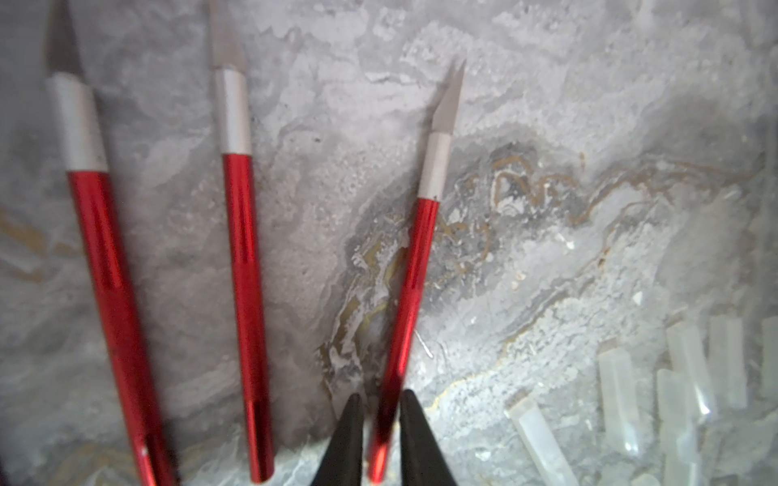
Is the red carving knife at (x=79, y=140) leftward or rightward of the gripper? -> Pretty sure it's left.
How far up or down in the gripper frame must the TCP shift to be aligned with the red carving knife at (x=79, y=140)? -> Roughly 3.2 in up.
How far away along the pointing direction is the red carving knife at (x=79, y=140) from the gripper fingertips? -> The red carving knife at (x=79, y=140) is 0.3 in ahead.
